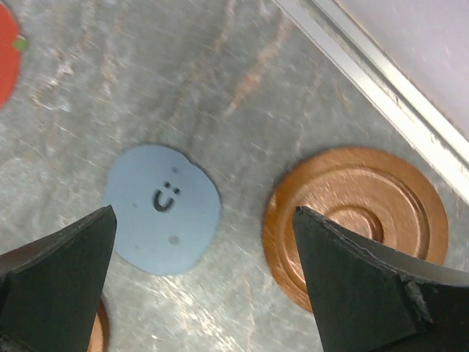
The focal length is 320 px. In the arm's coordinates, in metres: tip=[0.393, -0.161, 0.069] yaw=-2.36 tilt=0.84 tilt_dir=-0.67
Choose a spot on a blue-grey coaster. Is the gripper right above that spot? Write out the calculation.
Blue-grey coaster: pixel (161, 194)
Where the gripper would land: (215, 197)
Offset right in the image: about -0.037 m
Offset up in the image: about 0.001 m
Image right, in the arm's axes = (cos(yaw), sin(yaw)) = (cos(-2.36), sin(-2.36)) = (-0.710, -0.704)
Image up, in the arm's axes = (-sin(yaw), cos(yaw)) = (0.704, -0.710)
Move = offset right * image right + offset up * image up = -0.037 * (-0.710, -0.704) + 0.001 * (0.704, -0.710) = (0.027, 0.025) m
Goal = tip + move = (0.393, -0.161) + (0.027, 0.025) = (0.420, -0.136) m
Length of the move = sqrt(0.027^2 + 0.025^2) = 0.037 m
Lined up (within 0.02 m)? 0.037 >= 0.02, so no
